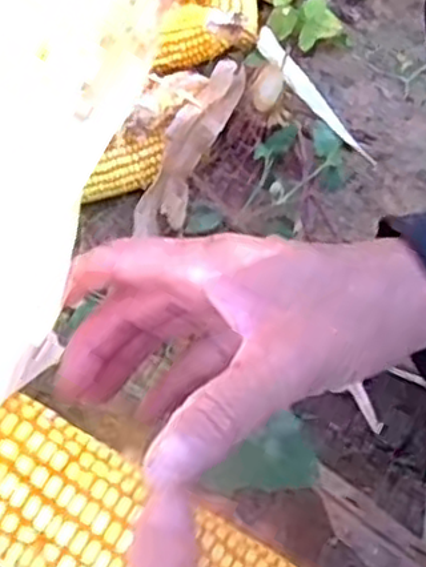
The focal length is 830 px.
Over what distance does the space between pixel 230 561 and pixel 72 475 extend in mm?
62

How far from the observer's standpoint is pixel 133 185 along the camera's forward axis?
2.251 feet

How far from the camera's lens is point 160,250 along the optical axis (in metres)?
0.312

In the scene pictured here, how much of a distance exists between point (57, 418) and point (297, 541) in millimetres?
373

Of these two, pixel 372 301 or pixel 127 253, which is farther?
pixel 127 253

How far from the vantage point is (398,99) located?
0.748 m

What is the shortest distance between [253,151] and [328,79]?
126mm

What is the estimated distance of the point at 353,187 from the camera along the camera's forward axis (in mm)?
717

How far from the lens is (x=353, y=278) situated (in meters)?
0.288

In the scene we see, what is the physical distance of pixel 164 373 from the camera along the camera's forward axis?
364 mm

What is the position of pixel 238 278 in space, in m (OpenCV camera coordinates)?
(0.009, -0.002, 0.295)

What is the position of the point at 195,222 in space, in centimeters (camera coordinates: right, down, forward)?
(-1.4, -5.0, 67.7)

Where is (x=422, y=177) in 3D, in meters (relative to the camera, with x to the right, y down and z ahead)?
(0.187, -0.094, 0.728)

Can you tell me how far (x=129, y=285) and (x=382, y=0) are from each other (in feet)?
1.812

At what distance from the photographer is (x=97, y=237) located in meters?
0.708

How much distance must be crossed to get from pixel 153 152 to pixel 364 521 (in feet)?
1.065

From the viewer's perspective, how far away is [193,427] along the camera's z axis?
278 millimetres

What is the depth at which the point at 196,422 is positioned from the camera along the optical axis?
0.278m

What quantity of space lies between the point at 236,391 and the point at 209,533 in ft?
0.193
